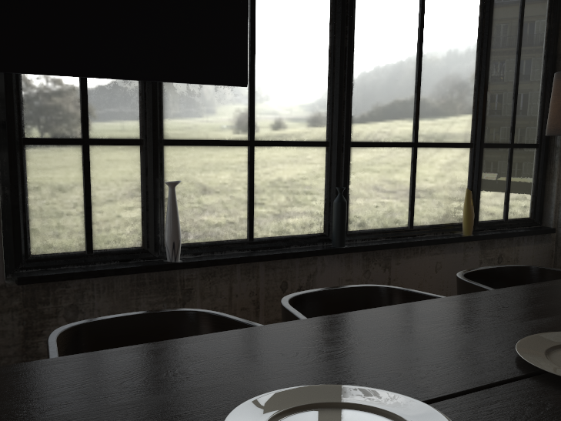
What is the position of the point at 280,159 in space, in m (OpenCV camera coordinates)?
(0.00, -0.28, 3.87)

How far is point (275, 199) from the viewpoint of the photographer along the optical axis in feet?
12.7

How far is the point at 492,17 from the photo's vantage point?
455cm

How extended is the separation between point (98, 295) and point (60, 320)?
0.21 metres

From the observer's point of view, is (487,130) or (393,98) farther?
(487,130)

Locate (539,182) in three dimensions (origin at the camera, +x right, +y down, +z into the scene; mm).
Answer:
(1920, -205, 5016)

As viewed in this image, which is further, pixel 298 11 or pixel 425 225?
pixel 425 225

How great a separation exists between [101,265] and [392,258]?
1808mm

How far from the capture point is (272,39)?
3764mm

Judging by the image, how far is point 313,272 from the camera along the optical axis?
155 inches

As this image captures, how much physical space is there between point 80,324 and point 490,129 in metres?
3.30

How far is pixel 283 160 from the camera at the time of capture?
388cm

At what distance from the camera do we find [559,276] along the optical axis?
350cm

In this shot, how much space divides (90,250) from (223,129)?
937 millimetres

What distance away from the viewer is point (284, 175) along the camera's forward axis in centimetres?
389

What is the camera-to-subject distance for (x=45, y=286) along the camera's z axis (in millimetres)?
3172

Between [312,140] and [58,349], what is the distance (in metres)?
2.12

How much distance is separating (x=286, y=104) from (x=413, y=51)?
3.22ft

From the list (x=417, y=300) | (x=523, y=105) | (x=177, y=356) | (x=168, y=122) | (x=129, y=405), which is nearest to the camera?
(x=129, y=405)

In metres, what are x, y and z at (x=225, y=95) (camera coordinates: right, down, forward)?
(-0.29, -0.60, 3.65)

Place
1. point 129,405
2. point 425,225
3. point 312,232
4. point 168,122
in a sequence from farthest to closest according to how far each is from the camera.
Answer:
point 425,225, point 312,232, point 168,122, point 129,405

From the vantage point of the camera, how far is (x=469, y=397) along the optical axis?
173cm
